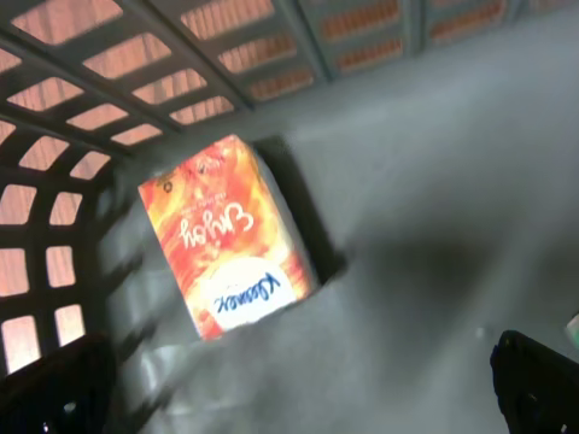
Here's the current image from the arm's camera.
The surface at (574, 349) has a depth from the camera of 5.7 in.
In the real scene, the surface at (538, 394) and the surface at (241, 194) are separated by 4.5 in, point to point.
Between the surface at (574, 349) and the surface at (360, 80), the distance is 5.3 in.
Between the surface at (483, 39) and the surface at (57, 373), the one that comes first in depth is the surface at (57, 373).
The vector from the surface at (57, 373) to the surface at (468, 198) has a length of 5.8 in.
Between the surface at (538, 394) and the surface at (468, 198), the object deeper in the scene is the surface at (468, 198).
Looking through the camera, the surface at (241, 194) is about 6.2 in away.
